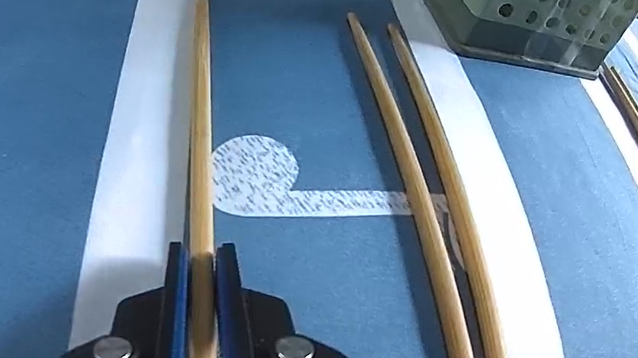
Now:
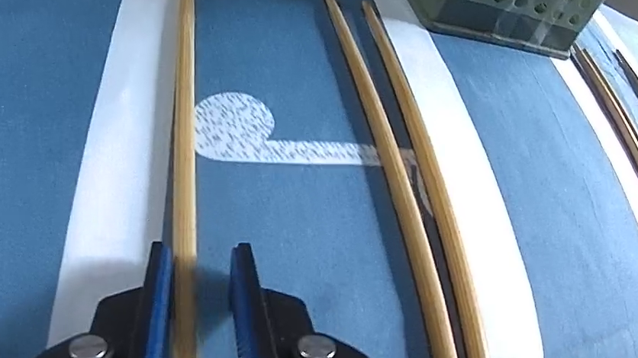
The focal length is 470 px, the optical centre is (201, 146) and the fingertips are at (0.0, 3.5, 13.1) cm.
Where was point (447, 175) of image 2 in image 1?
[478, 220]
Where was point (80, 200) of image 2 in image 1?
[90, 260]
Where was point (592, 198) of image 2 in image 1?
[623, 235]
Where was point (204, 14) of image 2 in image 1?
[220, 41]
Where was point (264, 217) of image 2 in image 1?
[289, 277]
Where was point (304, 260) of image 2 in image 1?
[331, 323]
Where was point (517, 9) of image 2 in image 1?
[549, 30]
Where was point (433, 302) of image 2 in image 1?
out of view
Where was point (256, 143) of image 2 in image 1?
[279, 194]
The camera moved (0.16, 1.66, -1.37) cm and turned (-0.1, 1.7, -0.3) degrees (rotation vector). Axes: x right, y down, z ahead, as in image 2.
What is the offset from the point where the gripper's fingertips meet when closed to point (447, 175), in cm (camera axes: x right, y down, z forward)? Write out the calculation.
Same point in image 1: (478, 220)
Lens distortion: too large to triangulate
Depth by eye ~ 16.9 cm
Right of the camera ~ 9.8 cm
Down from the camera ~ 1.2 cm
Offset = (right, down, depth) - fingertips = (9.8, 1.2, 16.9) - (0.0, 3.5, 13.1) = (9.8, -2.3, 3.8) cm
Would the fingertips close on that exact spot? no
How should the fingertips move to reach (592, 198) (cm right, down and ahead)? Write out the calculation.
Same point in image 1: (623, 235)
Lens distortion: too large to triangulate
Depth by eye ~ 17.1 cm
Right of the camera ~ 19.4 cm
Down from the camera ~ 2.6 cm
Offset = (right, down, depth) - fingertips = (19.4, 2.6, 17.1) - (0.0, 3.5, 13.1) = (19.4, -0.9, 4.0) cm
Would the fingertips close on that exact spot? no
